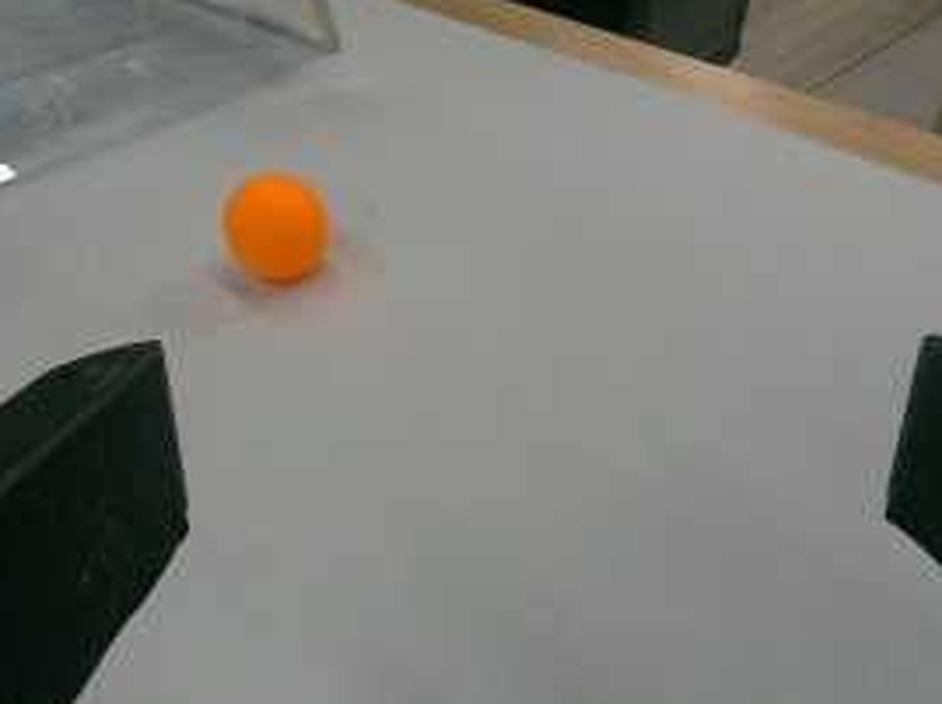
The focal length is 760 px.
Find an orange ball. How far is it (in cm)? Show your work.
Location: (274, 208)
Endpoints: (225, 229), (327, 229)
Apparent size = 327 - 225 = 102 px
Actual size ≈ 3.7 cm
Distance = focal length * actual size / apparent size = 760 * 3.7 / 102 = 27.6 cm
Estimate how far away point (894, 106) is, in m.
1.880
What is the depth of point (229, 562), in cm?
21.0
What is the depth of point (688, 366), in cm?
26.3
